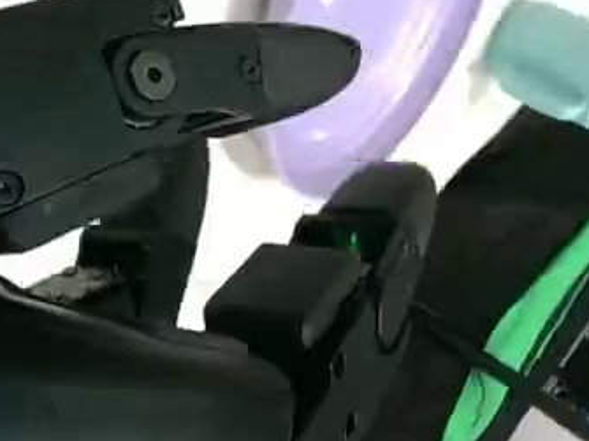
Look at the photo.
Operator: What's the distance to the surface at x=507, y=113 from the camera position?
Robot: 27.2 inches.
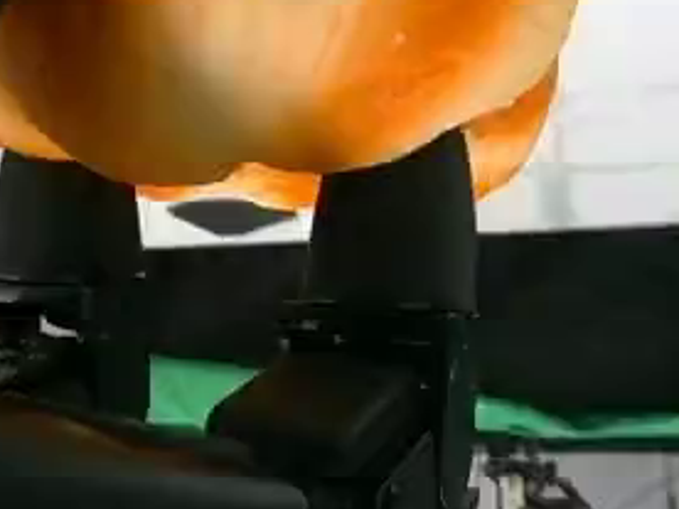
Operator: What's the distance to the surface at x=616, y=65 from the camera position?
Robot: 10.5 inches.
